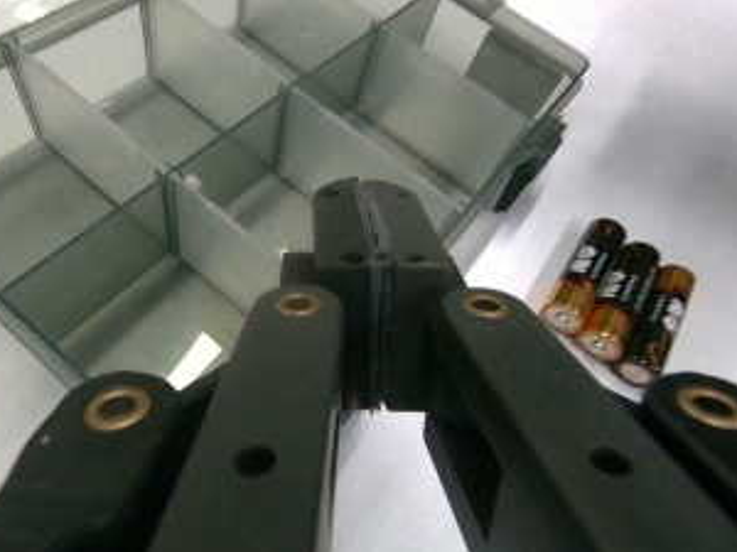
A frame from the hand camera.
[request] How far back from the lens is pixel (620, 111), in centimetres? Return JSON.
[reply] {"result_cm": 26.4}
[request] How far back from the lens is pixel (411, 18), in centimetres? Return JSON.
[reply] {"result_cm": 20.5}
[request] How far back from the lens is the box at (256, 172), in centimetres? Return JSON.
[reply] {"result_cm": 17.9}
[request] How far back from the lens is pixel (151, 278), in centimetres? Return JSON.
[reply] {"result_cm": 16.0}
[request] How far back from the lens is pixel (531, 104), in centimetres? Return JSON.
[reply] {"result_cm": 22.0}
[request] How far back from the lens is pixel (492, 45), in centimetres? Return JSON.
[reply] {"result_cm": 21.6}
